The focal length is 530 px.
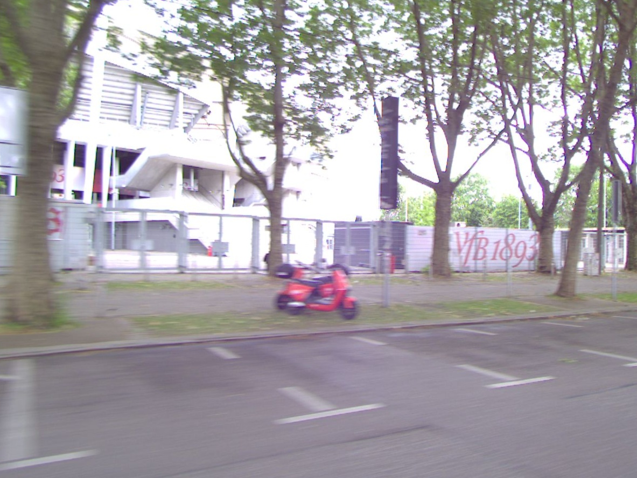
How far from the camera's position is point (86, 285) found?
15.1 meters

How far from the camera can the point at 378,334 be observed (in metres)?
8.99

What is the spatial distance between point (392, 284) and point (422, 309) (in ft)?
17.7

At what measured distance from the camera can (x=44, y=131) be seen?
8.93 meters

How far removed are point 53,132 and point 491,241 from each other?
2692cm

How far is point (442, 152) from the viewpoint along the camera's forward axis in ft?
73.8

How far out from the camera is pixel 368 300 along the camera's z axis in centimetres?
1332

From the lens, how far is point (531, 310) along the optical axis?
12.5 meters

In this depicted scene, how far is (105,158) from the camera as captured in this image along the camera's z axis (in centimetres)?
6549

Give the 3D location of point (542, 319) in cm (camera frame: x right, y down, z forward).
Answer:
(482, 166, 1111)

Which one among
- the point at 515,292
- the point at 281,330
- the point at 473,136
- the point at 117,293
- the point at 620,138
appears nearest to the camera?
the point at 281,330

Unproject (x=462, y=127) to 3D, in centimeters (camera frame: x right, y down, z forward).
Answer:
(812, -598, 2935)

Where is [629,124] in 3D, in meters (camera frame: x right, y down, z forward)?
(17.93, -6.31, 29.55)

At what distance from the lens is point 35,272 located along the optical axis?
8.93 metres

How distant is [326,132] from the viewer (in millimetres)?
24080

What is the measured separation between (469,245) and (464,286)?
13767 mm

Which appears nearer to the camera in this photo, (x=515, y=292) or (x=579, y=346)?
(x=579, y=346)

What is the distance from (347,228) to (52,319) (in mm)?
18851

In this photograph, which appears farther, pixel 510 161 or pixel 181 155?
pixel 181 155

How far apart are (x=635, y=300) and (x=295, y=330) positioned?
32.7 ft

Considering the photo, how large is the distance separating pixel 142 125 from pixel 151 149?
20140 mm

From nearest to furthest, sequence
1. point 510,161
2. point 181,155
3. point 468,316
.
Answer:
point 468,316, point 510,161, point 181,155

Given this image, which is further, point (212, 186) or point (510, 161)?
point (212, 186)
